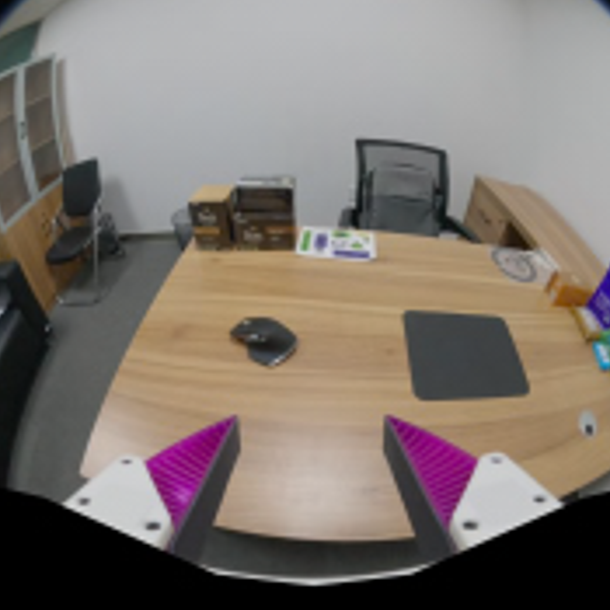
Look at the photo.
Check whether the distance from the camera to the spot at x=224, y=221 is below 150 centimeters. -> Yes
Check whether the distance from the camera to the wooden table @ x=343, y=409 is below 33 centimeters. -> No
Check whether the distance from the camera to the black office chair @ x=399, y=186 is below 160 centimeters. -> Yes
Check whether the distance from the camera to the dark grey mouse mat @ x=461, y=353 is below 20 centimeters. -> No
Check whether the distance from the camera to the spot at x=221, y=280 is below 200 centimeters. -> Yes
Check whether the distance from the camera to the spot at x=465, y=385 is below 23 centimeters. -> No
